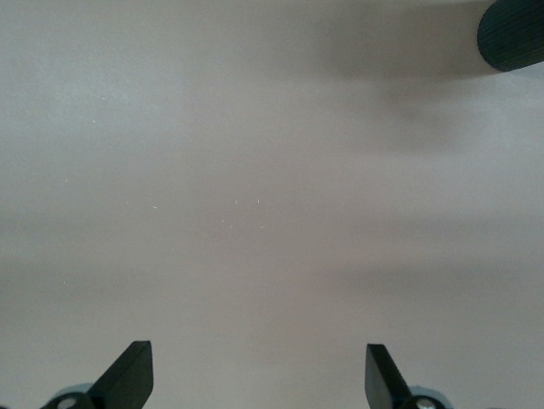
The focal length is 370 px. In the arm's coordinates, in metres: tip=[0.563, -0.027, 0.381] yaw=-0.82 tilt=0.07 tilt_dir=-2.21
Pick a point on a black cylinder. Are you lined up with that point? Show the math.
Black cylinder: at (533, 30)
Spot straight below the gripper: (273, 214)
Error right in the image ≈ 0.277 m
Error up in the image ≈ 0.213 m
Image right, in the arm's axes = (cos(yaw), sin(yaw)) = (cos(-0.82), sin(-0.82)) = (0.682, -0.731)
Image up, in the arm's axes = (-sin(yaw), cos(yaw)) = (0.731, 0.682)
Move = error right × image right + error up × image up = 0.277 × (0.682, -0.731) + 0.213 × (0.731, 0.682) = (0.345, -0.057) m
New position = tip + move = (0.563, -0.027) + (0.345, -0.057) = (0.908, -0.084) m
Length of the move = √(0.345² + (-0.057)²) = 0.350 m
Lined up (within 0.02 m)? 0.350 ≥ 0.02, so no
